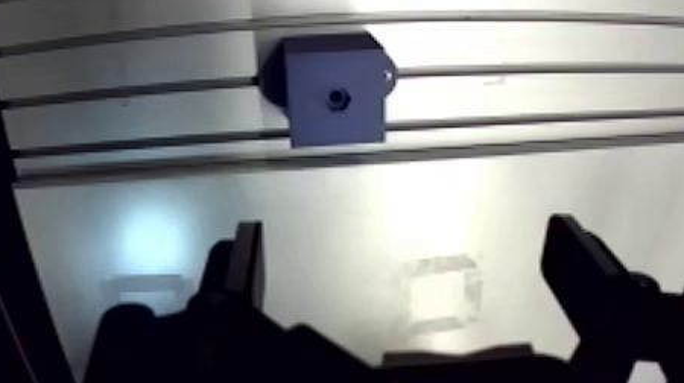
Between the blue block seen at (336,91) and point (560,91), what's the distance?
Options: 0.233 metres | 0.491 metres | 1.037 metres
0.233 metres
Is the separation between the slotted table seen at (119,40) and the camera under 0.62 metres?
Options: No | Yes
Yes
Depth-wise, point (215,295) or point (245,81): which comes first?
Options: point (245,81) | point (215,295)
point (215,295)
